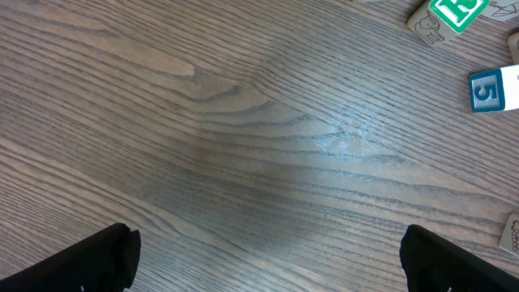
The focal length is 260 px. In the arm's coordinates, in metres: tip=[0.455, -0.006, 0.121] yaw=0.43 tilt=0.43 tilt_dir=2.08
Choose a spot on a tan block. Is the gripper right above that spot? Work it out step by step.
Tan block: pixel (426, 24)
Where the gripper would land: (264, 183)
Gap right in the picture ≈ 0.119 m
Gap up in the picture ≈ 0.122 m
Picture right, in the arm's axes = (cos(yaw), sin(yaw)) = (cos(0.43), sin(0.43)) = (0.909, 0.417)
Picture up, in the arm's axes = (-sin(yaw), cos(yaw)) = (-0.417, 0.909)
Move = gap right × picture right + gap up × picture up = 0.119 × (0.909, 0.417) + 0.122 × (-0.417, 0.909) = (0.057, 0.161) m
Goal = tip + move = (0.455, -0.006) + (0.057, 0.161) = (0.512, 0.155) m
Length of the move = √(0.057² + 0.161²) = 0.171 m
Lined up (within 0.02 m)? 0.171 ≥ 0.02, so no
